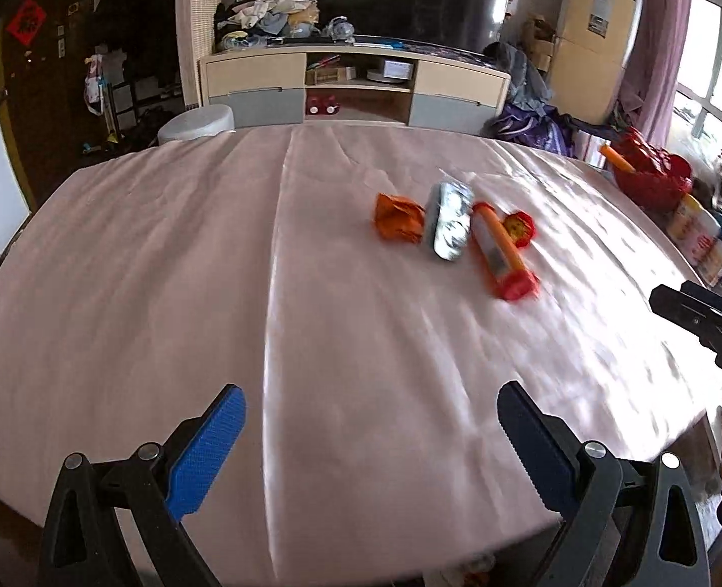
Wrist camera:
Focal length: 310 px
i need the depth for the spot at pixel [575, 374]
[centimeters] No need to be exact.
I'd say 18 cm.
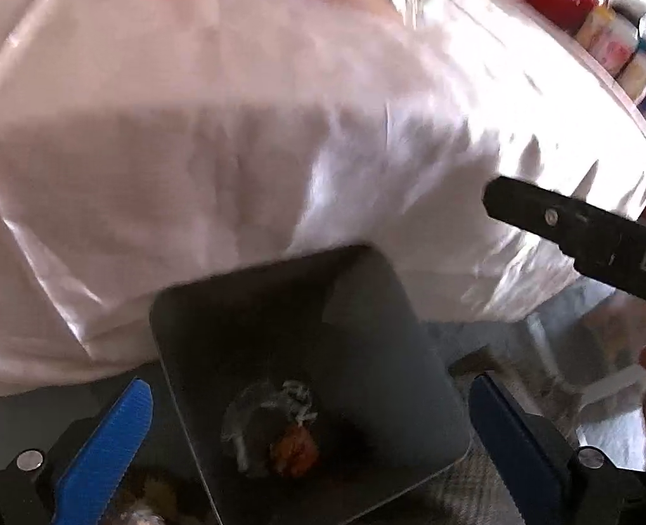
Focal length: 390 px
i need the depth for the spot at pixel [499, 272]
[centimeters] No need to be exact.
I'd say 37 cm.
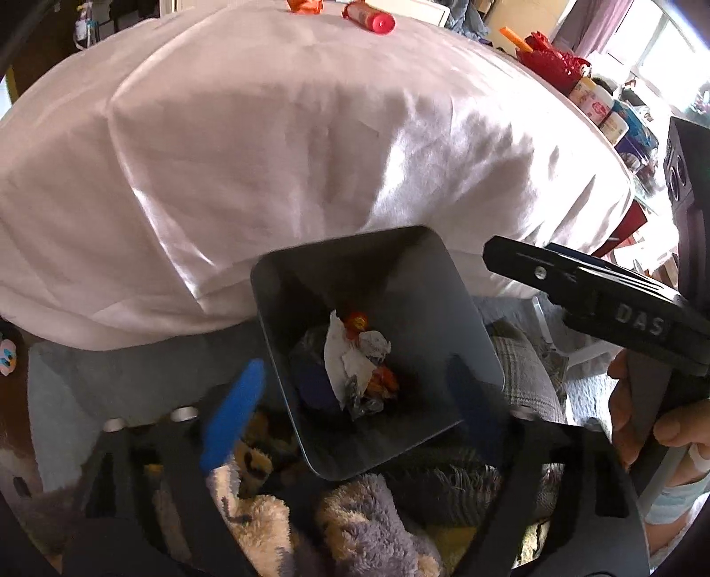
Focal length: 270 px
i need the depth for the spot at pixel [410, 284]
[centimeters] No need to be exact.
I'd say 33 cm.
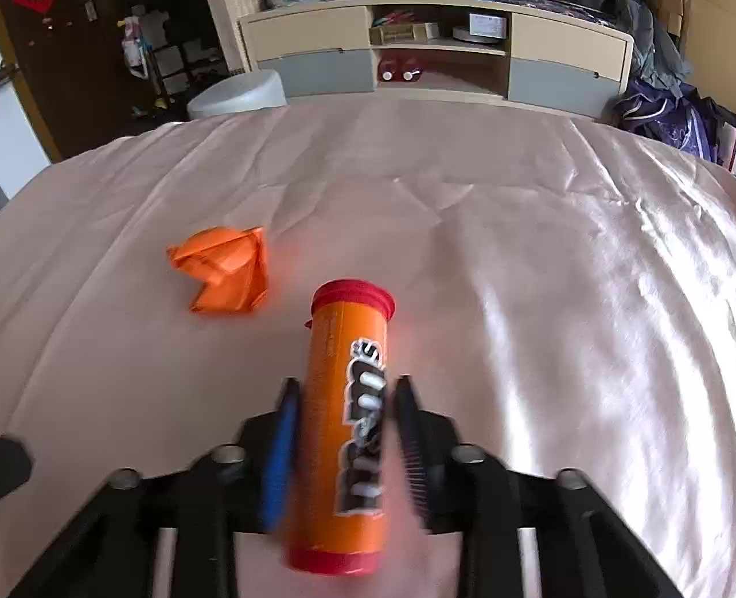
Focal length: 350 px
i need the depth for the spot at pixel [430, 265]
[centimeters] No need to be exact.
I'd say 17 cm.
